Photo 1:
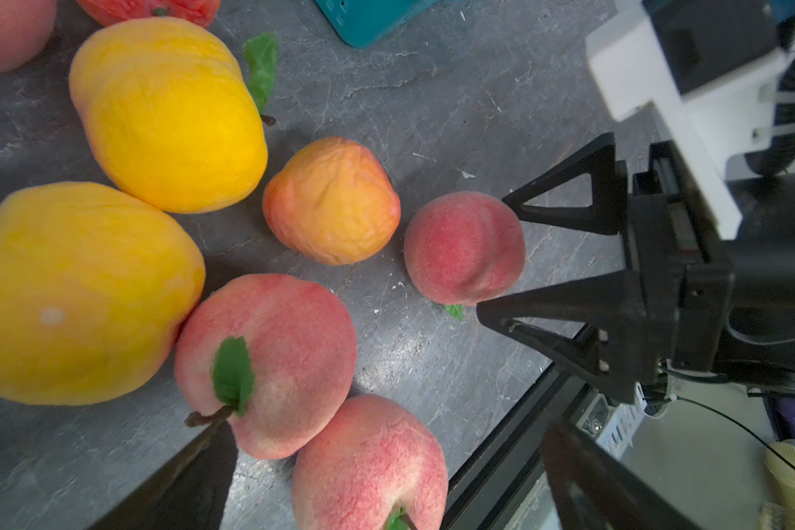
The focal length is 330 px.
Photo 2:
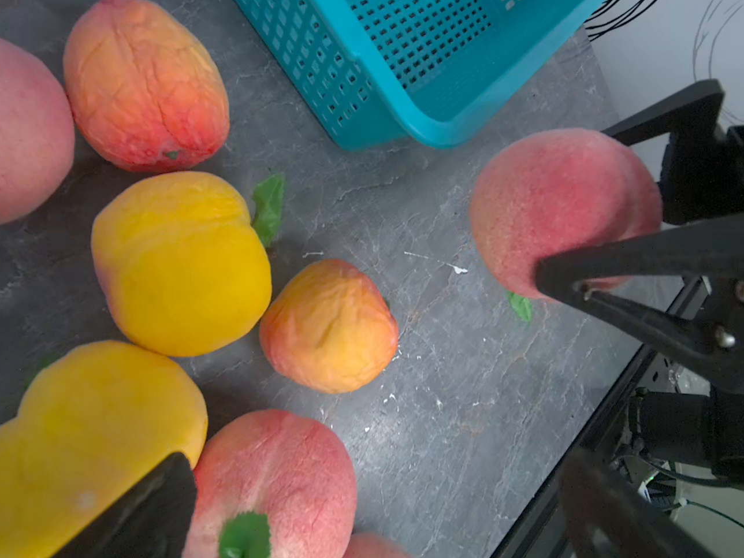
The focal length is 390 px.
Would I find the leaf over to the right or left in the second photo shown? left
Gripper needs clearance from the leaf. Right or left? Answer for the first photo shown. right
